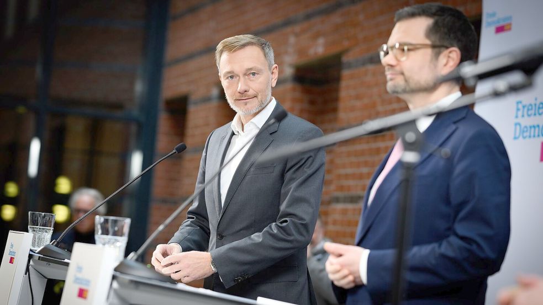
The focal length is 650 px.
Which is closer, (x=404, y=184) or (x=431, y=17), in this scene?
(x=404, y=184)

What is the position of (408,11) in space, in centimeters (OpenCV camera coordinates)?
(40, -41, 190)

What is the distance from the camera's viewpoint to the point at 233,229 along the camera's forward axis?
7.20ft

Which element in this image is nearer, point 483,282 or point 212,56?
point 483,282

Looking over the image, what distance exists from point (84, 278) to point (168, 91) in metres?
6.11

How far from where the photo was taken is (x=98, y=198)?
5.34 metres

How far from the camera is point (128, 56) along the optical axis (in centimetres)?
792

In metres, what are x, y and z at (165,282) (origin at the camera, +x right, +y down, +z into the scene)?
(-0.27, 0.34, 1.68)

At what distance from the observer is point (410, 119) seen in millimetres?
1347

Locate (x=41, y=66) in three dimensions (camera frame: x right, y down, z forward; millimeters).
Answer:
(-2669, -999, 7543)

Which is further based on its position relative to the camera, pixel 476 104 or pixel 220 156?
pixel 476 104

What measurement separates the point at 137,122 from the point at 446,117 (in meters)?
6.39

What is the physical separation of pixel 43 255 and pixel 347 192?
9.20 feet

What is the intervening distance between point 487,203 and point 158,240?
5.86 meters

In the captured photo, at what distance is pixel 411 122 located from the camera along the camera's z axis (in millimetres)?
1355

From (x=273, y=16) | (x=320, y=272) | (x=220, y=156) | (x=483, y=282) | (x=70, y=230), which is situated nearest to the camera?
(x=483, y=282)

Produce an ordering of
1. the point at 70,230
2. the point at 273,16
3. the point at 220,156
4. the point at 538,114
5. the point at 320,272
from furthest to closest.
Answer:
the point at 273,16, the point at 70,230, the point at 320,272, the point at 538,114, the point at 220,156

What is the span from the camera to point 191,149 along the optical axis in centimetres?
688

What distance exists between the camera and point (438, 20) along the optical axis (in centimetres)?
185

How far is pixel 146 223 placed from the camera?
7711mm

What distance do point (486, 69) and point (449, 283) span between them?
62cm

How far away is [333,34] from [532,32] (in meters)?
2.17

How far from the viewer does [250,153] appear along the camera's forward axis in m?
2.25
